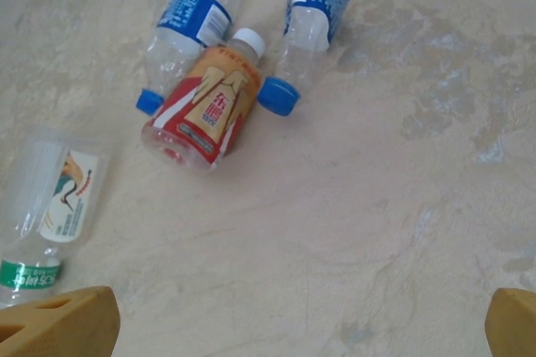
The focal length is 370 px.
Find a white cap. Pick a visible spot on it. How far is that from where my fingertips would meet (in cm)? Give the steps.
Where the fingertips would meet: pixel (301, 305), depth ≈ 9.4 cm
White cap: pixel (246, 35), depth ≈ 32.2 cm
Forward = object depth - fingertip depth = 32.2 - 9.4 = 22.8 cm
Right of the fingertips ≈ -4.7 cm
Down from the fingertips ≈ -15.3 cm
Straight-line distance = √(forward² + right² + down²) = √(22.8² + (-4.7)² + (-15.3)²) = 27.9 cm
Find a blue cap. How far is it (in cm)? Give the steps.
Location: (279, 96)
Edge pixels: (262, 88), (294, 104)
Size in pixels = √((294 - 262)² + (104 - 88)²) = 36 px
Real size ≈ 2.8 cm
Distance from the camera = focal length × real size / size in pixels = 370 × 2.8 / 36 = 28.8 cm
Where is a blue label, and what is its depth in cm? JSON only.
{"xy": [193, 14], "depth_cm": 31.5}
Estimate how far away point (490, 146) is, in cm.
26.9
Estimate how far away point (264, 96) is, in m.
0.290
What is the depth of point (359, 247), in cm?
27.4
